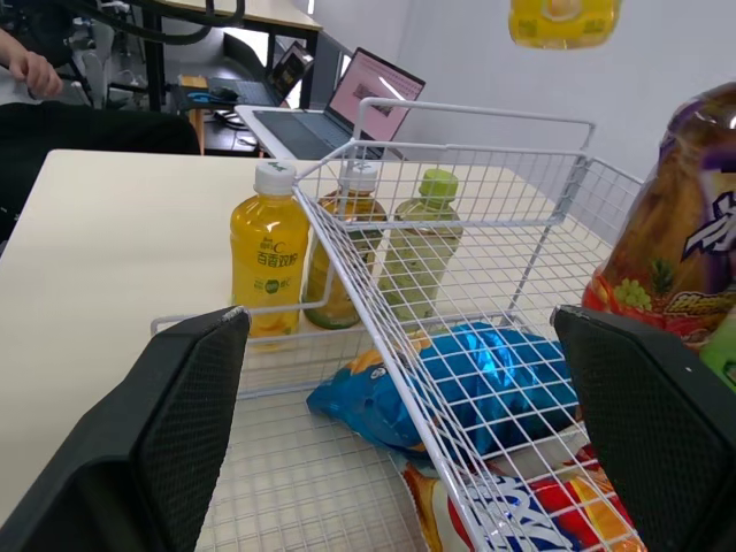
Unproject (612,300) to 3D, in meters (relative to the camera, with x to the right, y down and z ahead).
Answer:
(0.112, 0.011, 0.207)

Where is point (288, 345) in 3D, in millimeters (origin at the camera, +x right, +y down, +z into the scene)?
(-69, 57, 377)

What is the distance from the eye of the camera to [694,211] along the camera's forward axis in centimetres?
17.2

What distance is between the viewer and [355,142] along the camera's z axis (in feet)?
0.800

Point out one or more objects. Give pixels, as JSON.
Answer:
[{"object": "laptop", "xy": [362, 92]}]

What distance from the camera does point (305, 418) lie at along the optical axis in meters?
0.322

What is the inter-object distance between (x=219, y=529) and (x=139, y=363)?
0.745ft

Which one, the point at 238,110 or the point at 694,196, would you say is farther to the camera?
the point at 238,110

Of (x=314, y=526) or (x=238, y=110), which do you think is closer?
(x=314, y=526)

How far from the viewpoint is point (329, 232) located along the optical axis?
22.8 centimetres

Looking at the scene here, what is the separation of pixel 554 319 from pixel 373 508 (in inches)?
8.48

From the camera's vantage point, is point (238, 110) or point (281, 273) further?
point (238, 110)

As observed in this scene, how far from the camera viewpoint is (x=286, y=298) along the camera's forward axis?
346 mm

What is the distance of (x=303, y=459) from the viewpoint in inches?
11.56

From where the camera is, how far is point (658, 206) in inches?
7.38

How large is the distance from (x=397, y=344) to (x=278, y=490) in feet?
0.538

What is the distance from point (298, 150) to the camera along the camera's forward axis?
3.470 ft

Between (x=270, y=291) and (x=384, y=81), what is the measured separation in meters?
0.974
